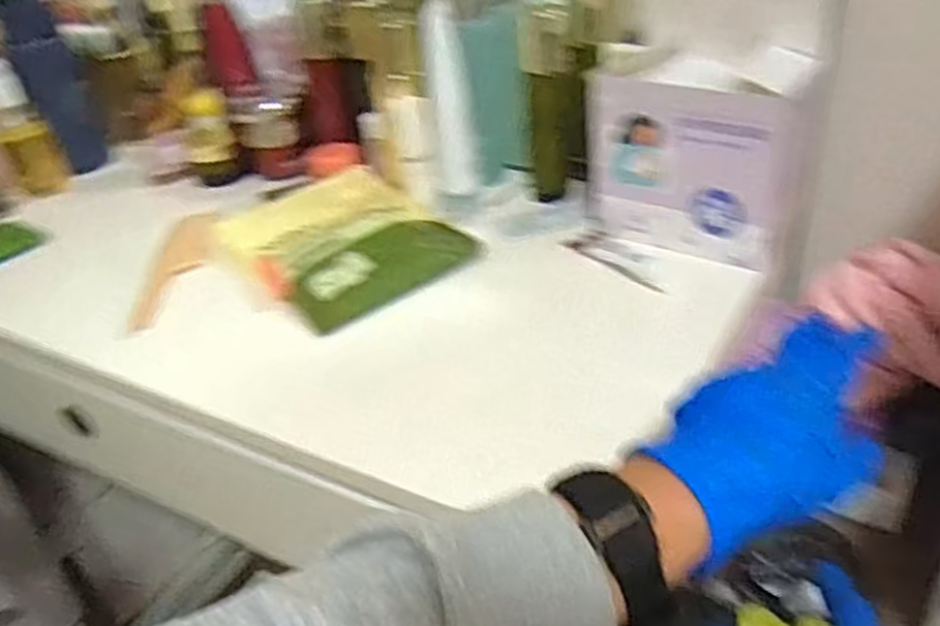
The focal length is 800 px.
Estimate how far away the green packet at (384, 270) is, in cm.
62.1
